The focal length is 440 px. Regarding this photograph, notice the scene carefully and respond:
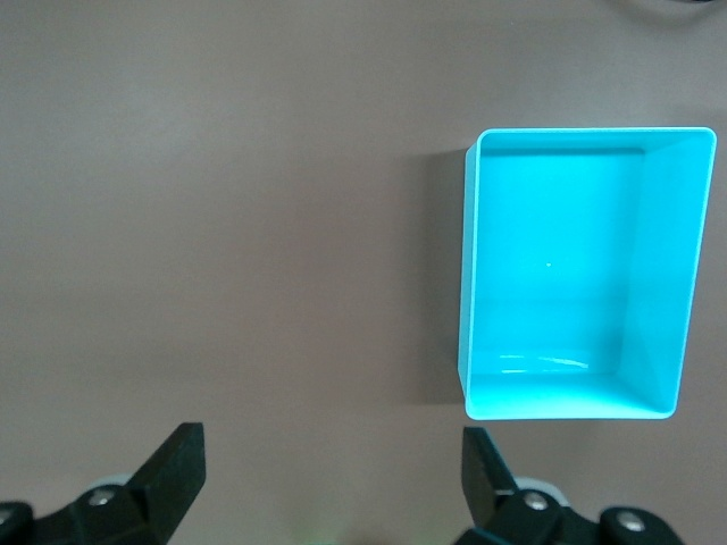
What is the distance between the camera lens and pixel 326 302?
582mm

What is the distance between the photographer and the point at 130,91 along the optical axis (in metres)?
0.53

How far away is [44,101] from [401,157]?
442mm

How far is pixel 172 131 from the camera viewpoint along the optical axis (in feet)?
1.77

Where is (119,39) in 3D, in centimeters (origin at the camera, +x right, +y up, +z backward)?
(-29.3, 28.0, -51.8)

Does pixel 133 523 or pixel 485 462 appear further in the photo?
pixel 485 462

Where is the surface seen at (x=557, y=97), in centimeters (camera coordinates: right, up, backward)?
(22.9, 21.3, -52.5)

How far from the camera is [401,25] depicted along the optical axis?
51.1 cm

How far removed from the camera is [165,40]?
517 millimetres

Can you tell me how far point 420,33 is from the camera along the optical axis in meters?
0.51

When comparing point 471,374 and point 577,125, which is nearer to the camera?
point 577,125

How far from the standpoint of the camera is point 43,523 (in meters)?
0.10

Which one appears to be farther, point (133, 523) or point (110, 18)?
point (110, 18)

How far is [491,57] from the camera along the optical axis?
20.34 inches

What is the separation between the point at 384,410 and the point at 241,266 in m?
0.28

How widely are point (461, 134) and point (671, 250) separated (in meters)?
0.28

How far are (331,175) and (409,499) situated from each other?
0.48 metres

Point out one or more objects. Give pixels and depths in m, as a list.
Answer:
- empty bin [591,133]: 0.460 m
